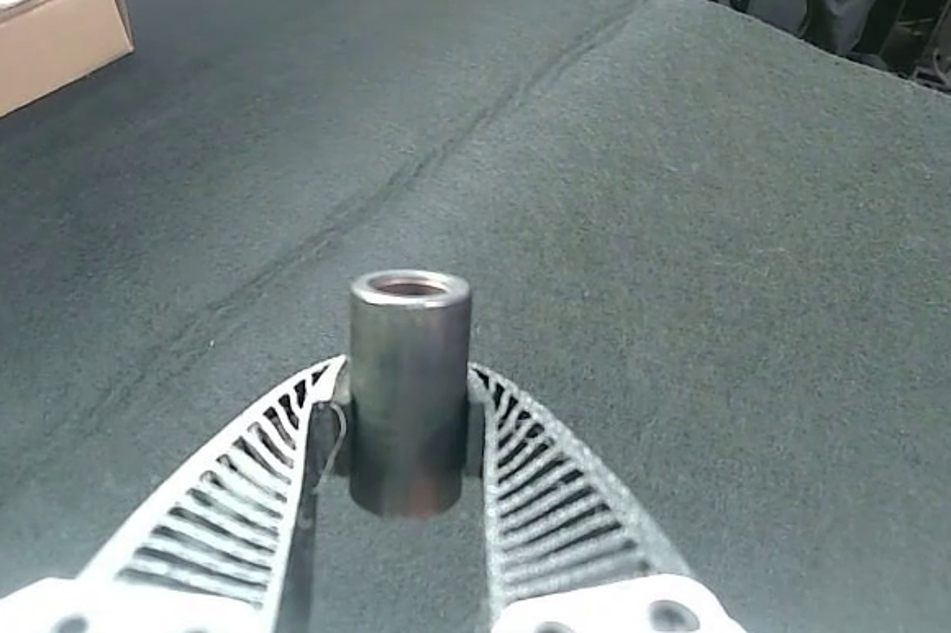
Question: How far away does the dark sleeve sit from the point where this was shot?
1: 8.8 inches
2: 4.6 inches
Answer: 2

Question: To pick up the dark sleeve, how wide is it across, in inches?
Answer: 0.8 inches.

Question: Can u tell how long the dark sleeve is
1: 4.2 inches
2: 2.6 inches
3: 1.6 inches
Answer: 3

